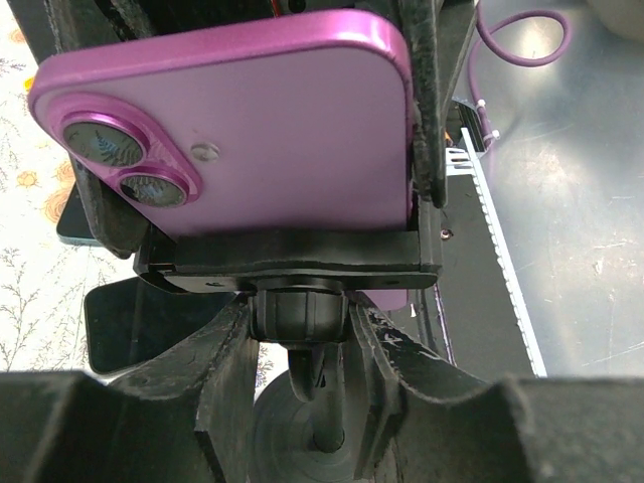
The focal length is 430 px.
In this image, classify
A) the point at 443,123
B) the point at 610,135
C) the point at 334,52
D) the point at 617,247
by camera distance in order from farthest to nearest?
the point at 610,135
the point at 617,247
the point at 443,123
the point at 334,52

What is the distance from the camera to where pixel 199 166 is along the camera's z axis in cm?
8.9

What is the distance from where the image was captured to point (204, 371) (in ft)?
0.252

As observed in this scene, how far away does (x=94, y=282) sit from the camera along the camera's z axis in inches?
13.59

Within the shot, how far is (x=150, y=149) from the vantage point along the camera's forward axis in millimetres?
81

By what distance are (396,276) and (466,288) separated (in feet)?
0.857

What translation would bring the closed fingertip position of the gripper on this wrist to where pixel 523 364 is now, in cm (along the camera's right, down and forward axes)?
(15.5, 7.1, 17.2)

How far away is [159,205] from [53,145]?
0.402 metres

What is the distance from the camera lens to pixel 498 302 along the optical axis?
0.347 m

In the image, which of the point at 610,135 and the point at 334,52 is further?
the point at 610,135

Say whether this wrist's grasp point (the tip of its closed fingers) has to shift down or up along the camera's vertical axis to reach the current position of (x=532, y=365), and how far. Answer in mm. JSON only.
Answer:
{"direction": "down", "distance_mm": 72}

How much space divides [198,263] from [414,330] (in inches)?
9.77

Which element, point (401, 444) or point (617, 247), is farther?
point (617, 247)

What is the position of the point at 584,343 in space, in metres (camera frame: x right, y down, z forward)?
(0.201, 0.079, 0.333)

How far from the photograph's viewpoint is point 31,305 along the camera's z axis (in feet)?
1.091

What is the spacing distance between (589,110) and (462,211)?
0.216 m

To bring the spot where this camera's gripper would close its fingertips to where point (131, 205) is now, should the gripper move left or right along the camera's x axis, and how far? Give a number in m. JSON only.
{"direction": "left", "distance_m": 0.042}

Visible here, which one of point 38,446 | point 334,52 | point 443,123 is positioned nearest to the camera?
point 38,446

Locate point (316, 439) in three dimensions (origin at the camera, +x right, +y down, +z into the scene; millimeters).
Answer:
(-4, 128, 278)

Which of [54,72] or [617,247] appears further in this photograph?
[617,247]

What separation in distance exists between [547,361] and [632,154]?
0.842ft

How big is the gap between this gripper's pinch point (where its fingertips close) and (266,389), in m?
0.179

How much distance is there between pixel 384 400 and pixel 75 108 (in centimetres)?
7.3

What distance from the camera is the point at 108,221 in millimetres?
101

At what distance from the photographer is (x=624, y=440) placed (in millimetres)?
31

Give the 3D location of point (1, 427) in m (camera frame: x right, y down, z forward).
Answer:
(-0.023, 0.013, 0.030)

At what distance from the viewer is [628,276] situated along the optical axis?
1.201 ft
